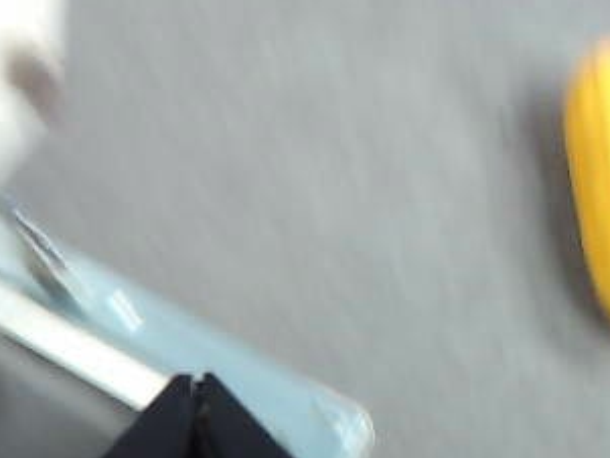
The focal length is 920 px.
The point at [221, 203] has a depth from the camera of 408 millimeters.
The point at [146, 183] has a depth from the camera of 404 millimeters.
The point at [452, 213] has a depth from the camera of 435 millimeters.
